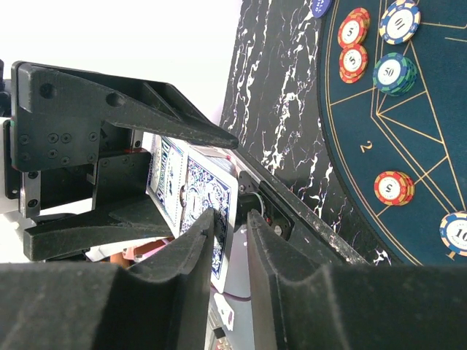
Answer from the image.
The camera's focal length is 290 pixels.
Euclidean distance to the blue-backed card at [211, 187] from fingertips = 1.8 centimeters
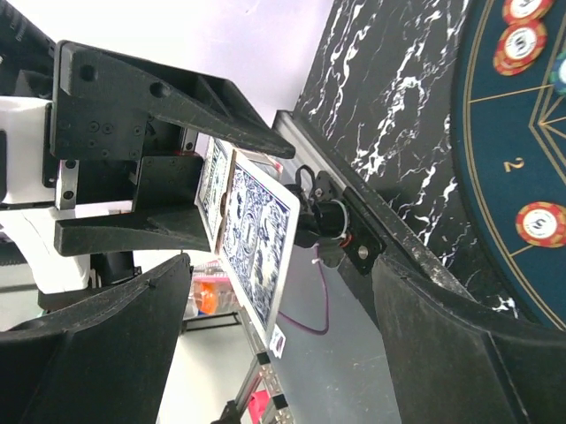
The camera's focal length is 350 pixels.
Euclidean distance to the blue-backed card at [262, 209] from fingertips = 2.4 centimeters
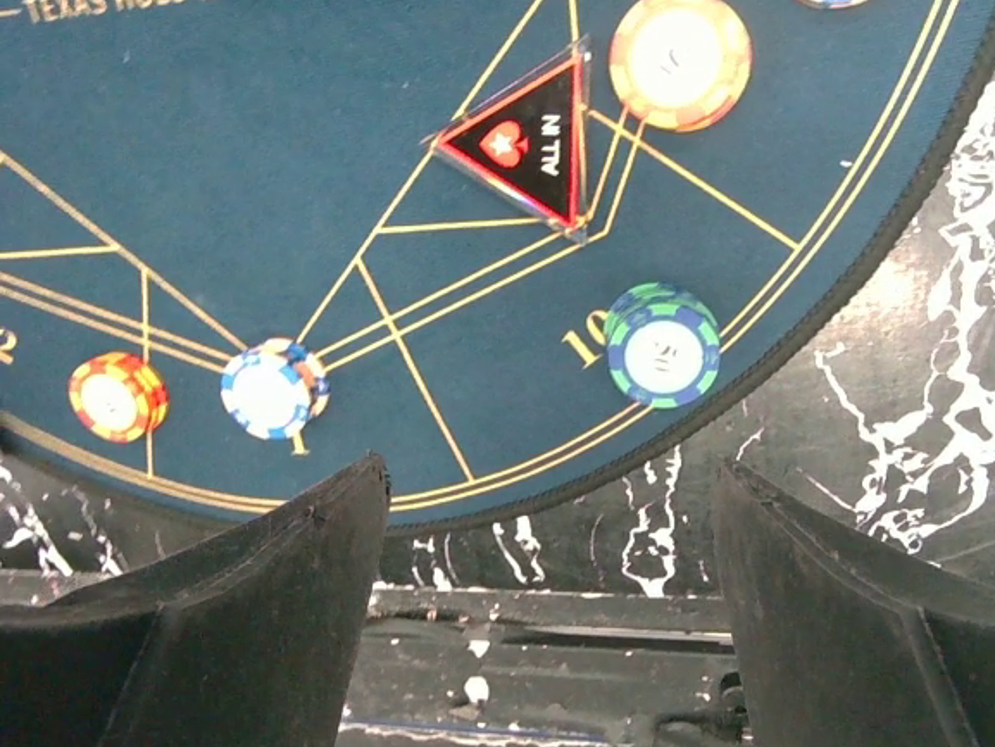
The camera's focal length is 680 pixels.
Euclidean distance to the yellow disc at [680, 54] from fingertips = 14.1 centimeters
